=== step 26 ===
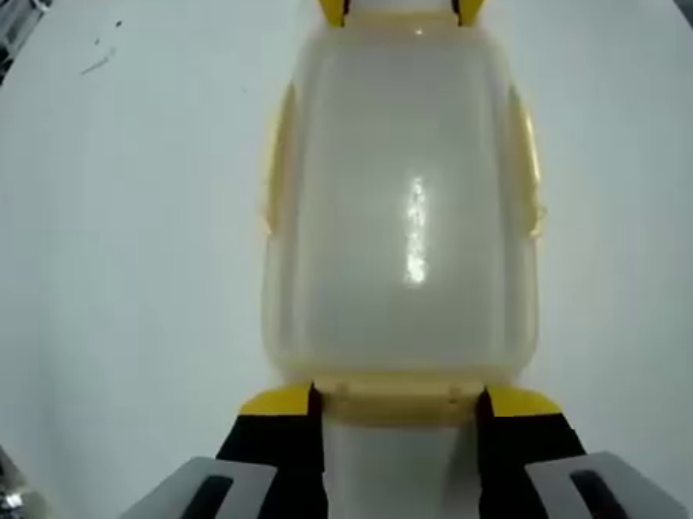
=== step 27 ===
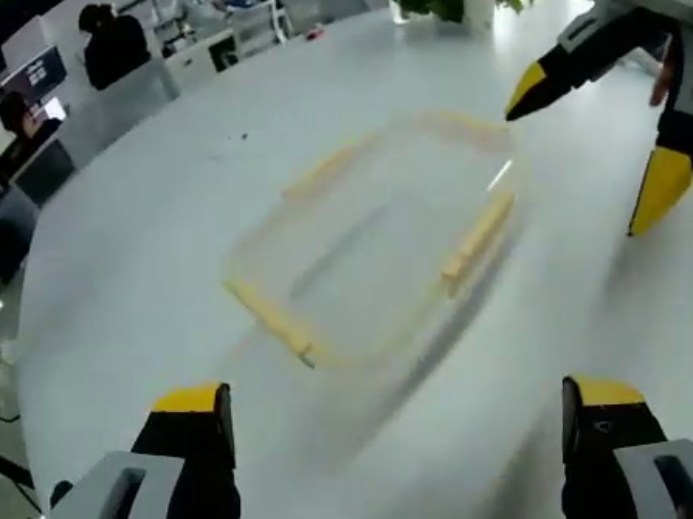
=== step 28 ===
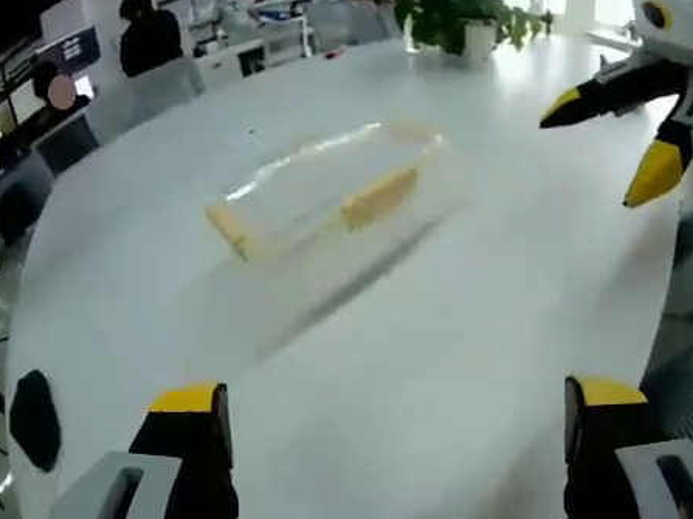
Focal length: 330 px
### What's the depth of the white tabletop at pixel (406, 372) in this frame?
About 7.3 in.

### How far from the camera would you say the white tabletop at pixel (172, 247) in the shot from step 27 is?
About 12.3 in.

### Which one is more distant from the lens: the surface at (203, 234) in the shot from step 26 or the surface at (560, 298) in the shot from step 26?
The surface at (203, 234) in the shot from step 26.

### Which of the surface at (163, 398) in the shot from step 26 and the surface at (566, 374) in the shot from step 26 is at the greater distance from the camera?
The surface at (163, 398) in the shot from step 26.

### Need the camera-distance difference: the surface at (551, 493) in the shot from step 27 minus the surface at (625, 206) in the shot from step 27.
About -3.5 in.

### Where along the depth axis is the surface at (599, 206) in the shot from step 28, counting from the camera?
About 9.9 in.

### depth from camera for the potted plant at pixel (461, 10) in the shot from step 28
About 21.6 in.

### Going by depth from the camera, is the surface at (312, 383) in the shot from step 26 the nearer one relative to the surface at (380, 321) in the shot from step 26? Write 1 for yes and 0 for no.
1

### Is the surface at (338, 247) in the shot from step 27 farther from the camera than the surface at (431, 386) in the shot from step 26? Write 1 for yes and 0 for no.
1

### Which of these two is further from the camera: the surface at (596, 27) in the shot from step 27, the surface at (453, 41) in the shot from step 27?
The surface at (453, 41) in the shot from step 27.

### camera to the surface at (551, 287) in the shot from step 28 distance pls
About 8.0 in.

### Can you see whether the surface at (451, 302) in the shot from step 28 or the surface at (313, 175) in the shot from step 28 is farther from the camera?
The surface at (313, 175) in the shot from step 28.

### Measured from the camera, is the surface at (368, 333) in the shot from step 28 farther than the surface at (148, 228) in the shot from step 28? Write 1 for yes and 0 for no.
0

